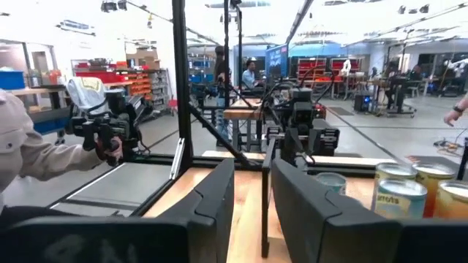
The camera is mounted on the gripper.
how much do i slide the jaws over and up or down so they're lined up on the can at (400,196)
[m]

0.253 metres right, 0.170 metres down.

At what distance from the camera does the can at (400,196) appear (m)?

0.367 metres.

